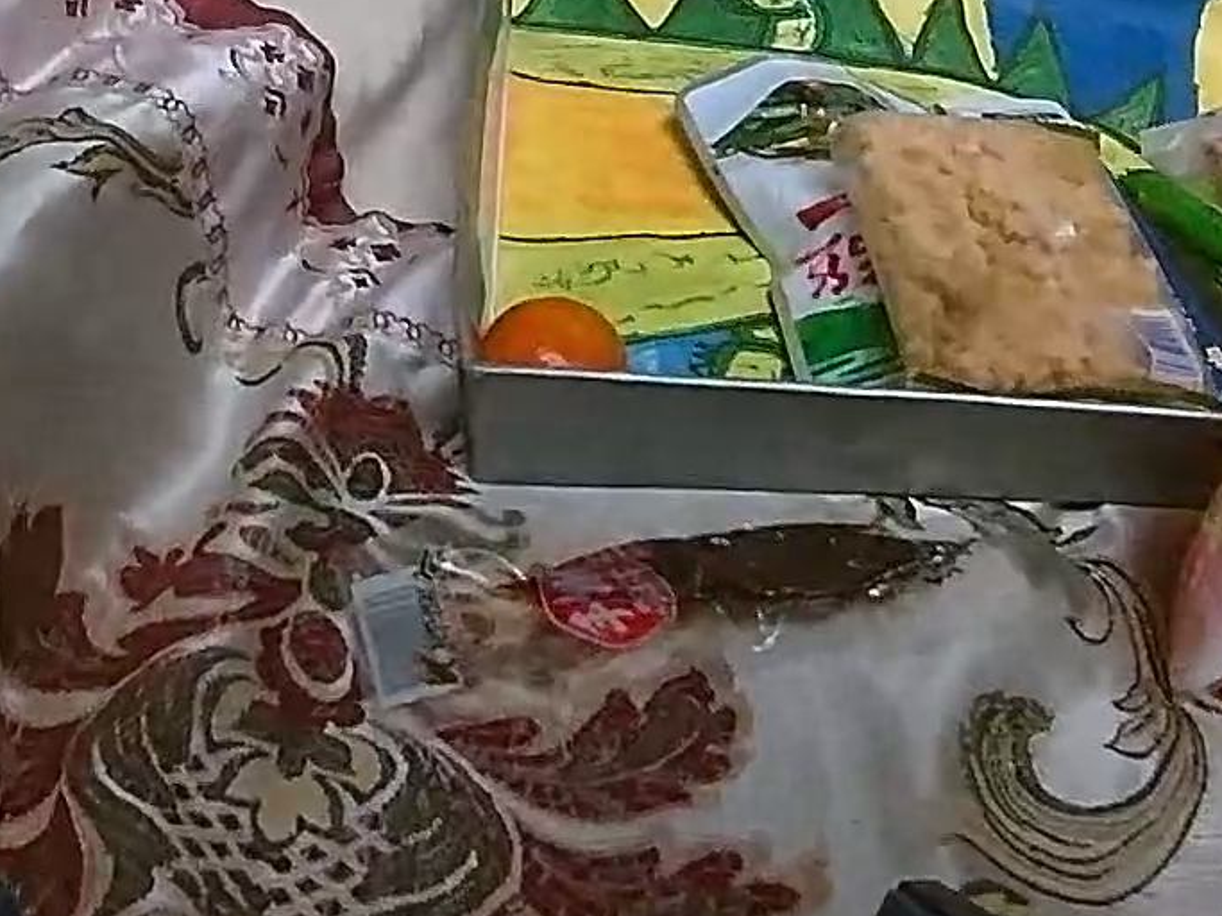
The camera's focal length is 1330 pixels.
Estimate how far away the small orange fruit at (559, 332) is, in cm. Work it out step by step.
Real span ~ 3.0 cm
Endpoints: (488, 328), (620, 336)
Span in pixels = sqrt((620 - 488)**2 + (336 - 328)**2) = 132 px
Distance = focal length * real span / span in pixels = 1330 * 3.0 / 132 = 30.2 cm
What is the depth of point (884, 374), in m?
0.301
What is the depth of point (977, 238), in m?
0.294
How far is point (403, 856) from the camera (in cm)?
20.7
